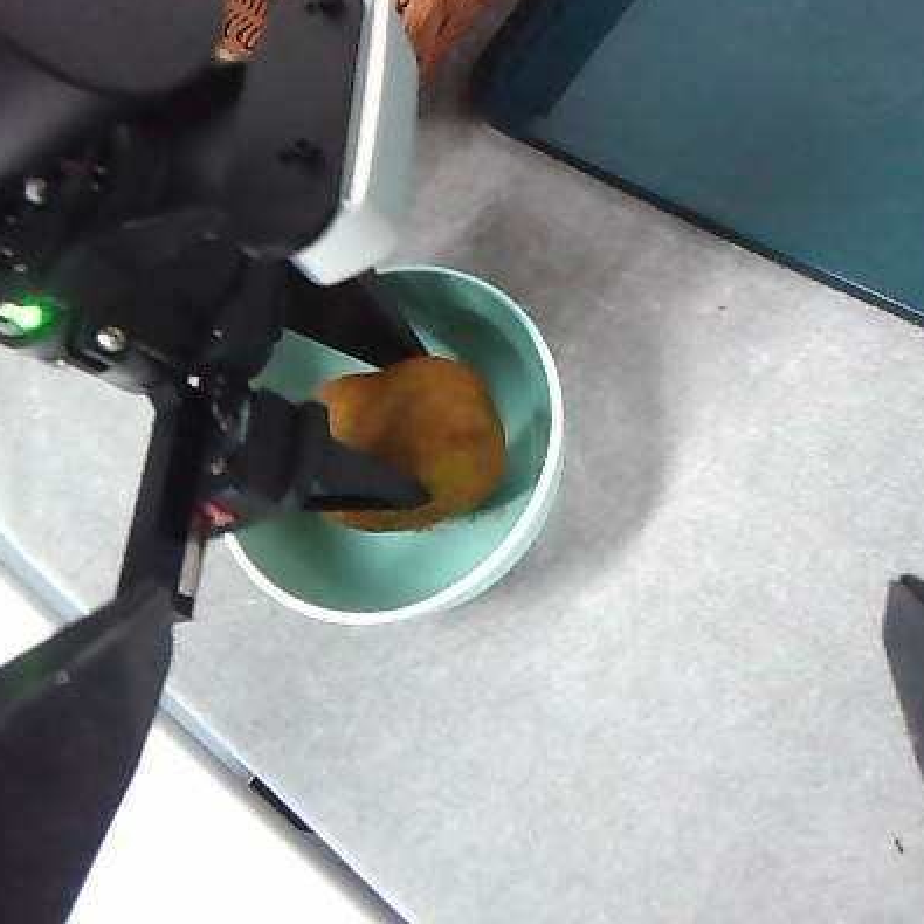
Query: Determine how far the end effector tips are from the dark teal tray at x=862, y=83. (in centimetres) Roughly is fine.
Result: 33
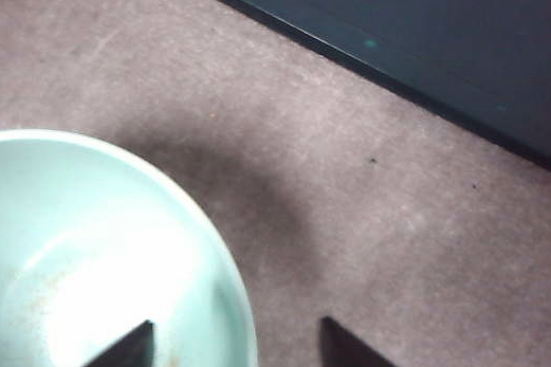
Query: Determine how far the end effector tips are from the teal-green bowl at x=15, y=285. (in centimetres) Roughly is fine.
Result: 9
